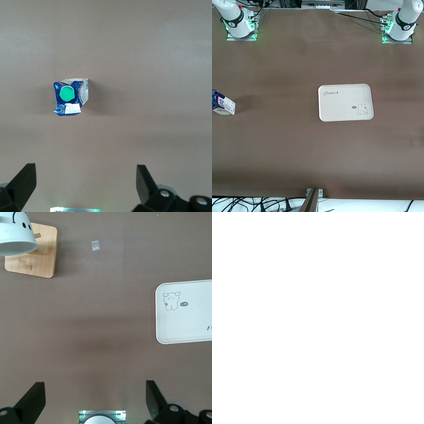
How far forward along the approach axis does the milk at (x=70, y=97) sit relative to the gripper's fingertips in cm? 21.7 cm more.
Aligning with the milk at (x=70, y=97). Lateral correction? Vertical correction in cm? Translate 5.1 cm to the left and 5.6 cm up.
